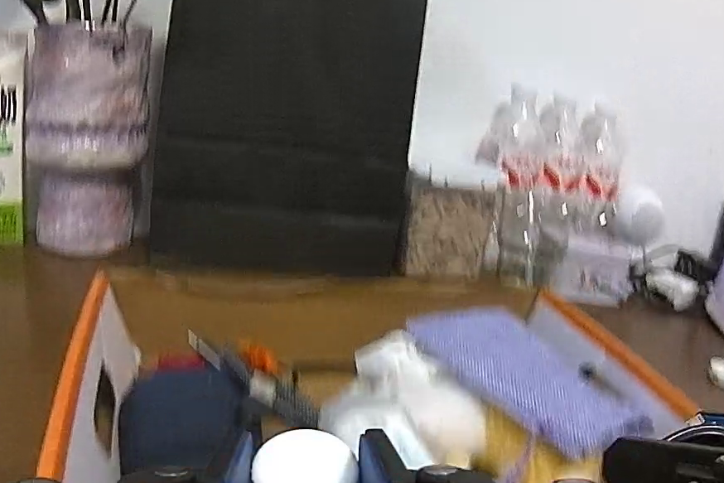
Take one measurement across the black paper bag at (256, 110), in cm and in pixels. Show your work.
True size: about 25.5 cm
Opposite edges: (158, 101), (411, 125)
Size in pixels = sqrt((411 - 158)^2 + (125 - 101)^2) = 254 px
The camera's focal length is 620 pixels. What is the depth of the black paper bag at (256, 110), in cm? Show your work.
Distance = focal length * true size / size in pixels = 620 * 25.5 / 254 = 62.2 cm
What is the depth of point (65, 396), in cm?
25.0
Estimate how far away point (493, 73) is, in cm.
70.7
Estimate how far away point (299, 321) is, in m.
0.433
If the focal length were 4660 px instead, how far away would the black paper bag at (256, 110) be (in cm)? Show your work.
Distance = focal length * true size / size in pixels = 4660 * 25.5 / 254 = 467.8 cm
